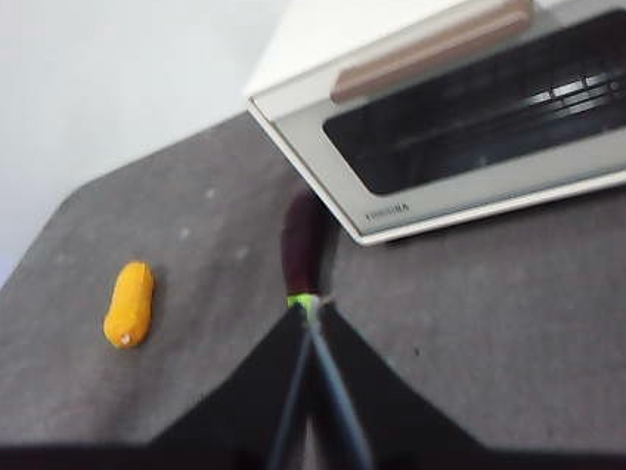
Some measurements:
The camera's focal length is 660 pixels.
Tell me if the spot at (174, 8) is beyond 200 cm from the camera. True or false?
false
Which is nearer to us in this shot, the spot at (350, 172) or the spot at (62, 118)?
the spot at (350, 172)
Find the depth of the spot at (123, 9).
about 91.9 cm
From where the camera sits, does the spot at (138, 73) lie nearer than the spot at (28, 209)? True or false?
true
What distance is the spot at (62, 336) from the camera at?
about 82.9 cm
